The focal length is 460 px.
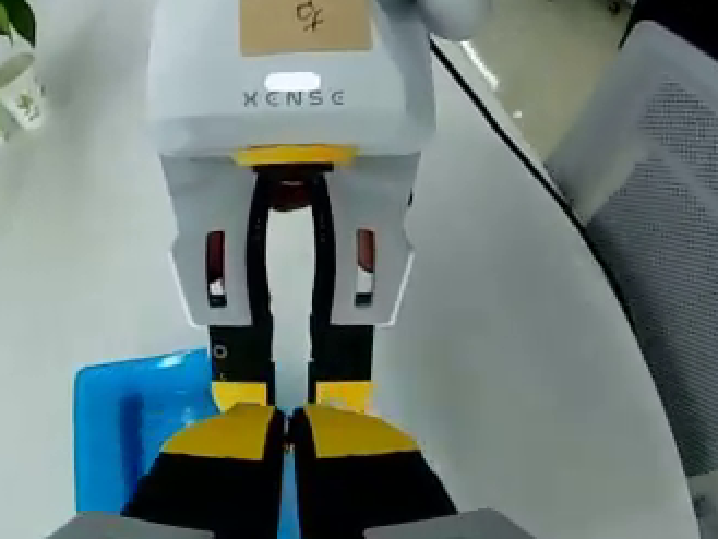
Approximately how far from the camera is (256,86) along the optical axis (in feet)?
0.250

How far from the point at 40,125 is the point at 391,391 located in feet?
1.677

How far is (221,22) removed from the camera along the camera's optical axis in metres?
0.074

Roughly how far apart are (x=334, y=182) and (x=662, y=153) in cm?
30.2

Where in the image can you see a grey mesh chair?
(714, 241)

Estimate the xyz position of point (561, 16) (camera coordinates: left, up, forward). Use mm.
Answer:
(-1001, 1119, 1778)

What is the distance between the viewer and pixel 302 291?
1.098 feet

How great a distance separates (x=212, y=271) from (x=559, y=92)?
5.605 ft

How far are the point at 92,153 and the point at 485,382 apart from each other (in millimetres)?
435

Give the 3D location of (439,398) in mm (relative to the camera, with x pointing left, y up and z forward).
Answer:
(-54, -84, 292)

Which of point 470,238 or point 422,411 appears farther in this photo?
point 470,238

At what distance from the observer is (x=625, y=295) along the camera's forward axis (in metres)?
0.358

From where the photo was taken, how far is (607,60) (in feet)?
5.286

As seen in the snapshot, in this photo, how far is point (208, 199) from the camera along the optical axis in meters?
0.144

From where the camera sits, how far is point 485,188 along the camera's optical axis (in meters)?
0.373

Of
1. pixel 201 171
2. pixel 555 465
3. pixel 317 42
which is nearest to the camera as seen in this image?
pixel 317 42

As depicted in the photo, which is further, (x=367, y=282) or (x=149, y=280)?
(x=149, y=280)

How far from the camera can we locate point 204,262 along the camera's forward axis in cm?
15.1
